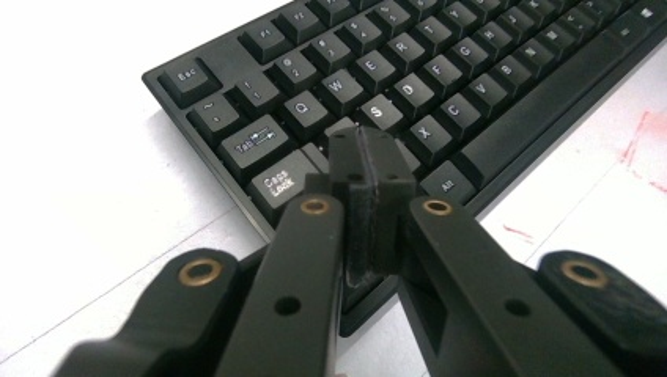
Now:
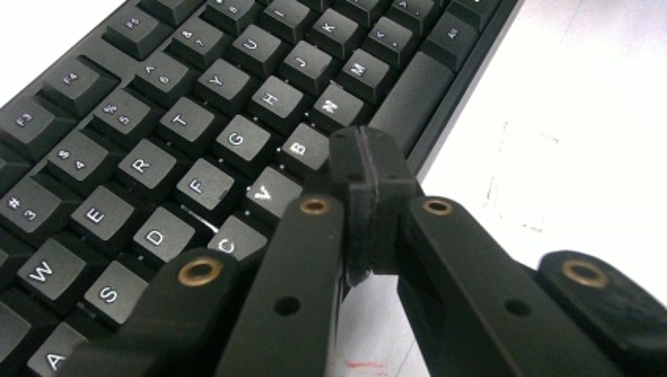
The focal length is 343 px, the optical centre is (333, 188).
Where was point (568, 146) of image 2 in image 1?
out of view
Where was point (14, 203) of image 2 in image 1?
[322, 43]
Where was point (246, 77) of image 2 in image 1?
[475, 17]
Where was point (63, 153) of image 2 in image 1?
[353, 25]
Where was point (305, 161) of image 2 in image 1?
[511, 78]
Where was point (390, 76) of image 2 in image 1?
[573, 47]
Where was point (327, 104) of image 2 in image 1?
[529, 49]
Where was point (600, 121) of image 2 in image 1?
out of view
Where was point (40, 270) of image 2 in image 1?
[335, 84]
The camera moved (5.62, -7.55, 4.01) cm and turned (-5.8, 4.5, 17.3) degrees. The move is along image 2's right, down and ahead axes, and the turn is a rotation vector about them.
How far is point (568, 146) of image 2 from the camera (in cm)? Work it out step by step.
Match in image 1: out of view, so can't triangulate
Depth by eye: about 14.0 cm
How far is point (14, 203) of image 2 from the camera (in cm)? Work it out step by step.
Match in image 1: (322, 43)
Lens distortion: small
Corrected for the turn = (322, 43) rotated by (5.8, -4.5, -17.3) degrees = (243, 14)
Parallax in x = 243 - 14 = 229 px
Pixels from centre = 243 - 333 = -90 px
Depth = (focal length * move right - pixels from centre * move ahead) / parallax = (343 * 5.62 - (-90) * 4.01) / 229 = (1927.66 - (-360.9)) / 229 = 2288.56 / 229 = 10.0 cm
